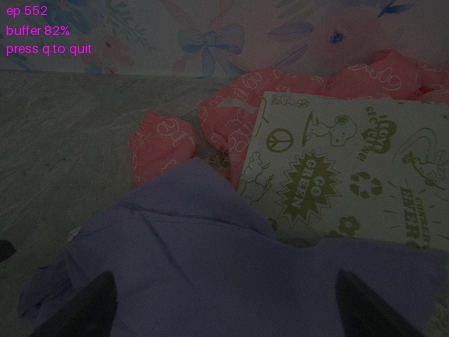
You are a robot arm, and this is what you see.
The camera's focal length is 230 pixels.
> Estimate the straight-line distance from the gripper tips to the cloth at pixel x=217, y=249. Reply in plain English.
Looks like 12.1 cm.
